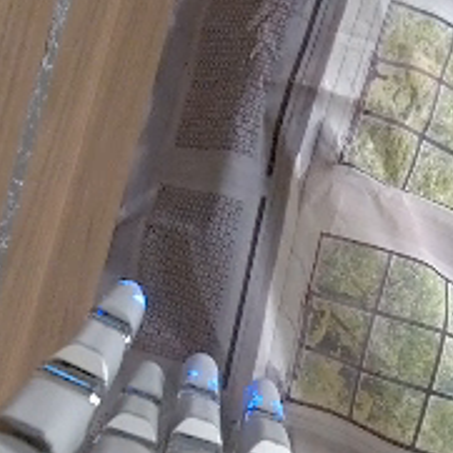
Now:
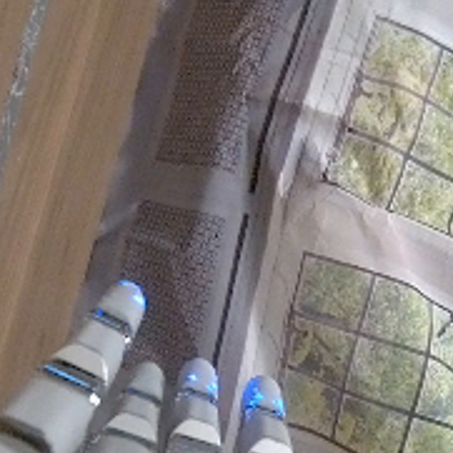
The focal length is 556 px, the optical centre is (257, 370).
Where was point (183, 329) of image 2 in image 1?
[203, 311]
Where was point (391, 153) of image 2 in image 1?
[406, 134]
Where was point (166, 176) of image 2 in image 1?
[185, 160]
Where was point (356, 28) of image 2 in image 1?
[371, 12]
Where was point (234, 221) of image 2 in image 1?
[251, 203]
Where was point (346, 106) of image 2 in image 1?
[362, 88]
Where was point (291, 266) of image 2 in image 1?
[308, 247]
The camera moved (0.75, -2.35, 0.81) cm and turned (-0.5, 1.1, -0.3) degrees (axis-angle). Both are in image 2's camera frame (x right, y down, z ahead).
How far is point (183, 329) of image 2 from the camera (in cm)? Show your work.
Same point in image 1: (203, 311)
Lens distortion: small, but non-square pixels can throw off triangulation
Depth by eye ≈ 56.0 cm
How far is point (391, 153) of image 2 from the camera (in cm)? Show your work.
Same point in image 1: (406, 134)
Lens distortion: small, but non-square pixels can throw off triangulation
Depth by eye ≈ 53.4 cm
